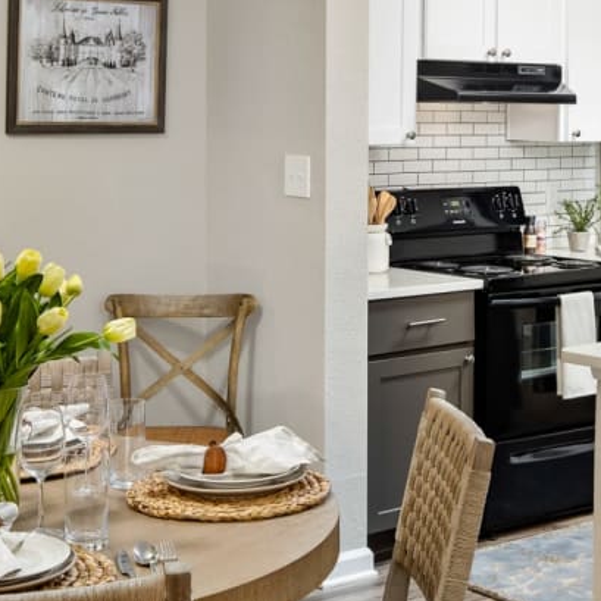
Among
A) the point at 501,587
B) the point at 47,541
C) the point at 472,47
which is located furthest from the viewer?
the point at 472,47

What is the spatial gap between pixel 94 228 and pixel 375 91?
41.5 inches

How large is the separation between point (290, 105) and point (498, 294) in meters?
1.03

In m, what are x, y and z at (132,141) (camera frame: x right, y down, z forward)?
(-0.54, -0.51, 4.81)

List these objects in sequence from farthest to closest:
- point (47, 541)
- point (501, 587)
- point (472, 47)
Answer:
point (472, 47) → point (501, 587) → point (47, 541)

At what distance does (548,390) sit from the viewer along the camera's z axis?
516 cm

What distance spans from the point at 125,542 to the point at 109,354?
46.8 inches

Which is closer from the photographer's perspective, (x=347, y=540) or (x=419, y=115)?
(x=347, y=540)

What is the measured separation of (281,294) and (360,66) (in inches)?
29.9

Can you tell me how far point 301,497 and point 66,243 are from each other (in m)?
2.31

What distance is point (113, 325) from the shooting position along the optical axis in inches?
98.1

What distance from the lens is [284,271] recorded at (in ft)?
15.3

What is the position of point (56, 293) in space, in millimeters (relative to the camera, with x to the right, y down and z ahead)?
(-396, -11, 2417)

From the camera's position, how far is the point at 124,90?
188 inches

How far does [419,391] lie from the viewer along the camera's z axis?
488 cm

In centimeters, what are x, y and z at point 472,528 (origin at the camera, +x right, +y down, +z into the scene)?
(29, 38, 241)

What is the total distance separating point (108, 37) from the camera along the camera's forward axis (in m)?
4.70

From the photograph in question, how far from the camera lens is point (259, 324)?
15.7 ft

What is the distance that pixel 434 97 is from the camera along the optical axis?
5.11m

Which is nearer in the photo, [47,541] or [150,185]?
[47,541]

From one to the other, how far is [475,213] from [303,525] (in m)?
3.45

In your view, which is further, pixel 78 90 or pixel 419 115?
pixel 419 115

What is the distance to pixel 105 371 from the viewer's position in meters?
3.43
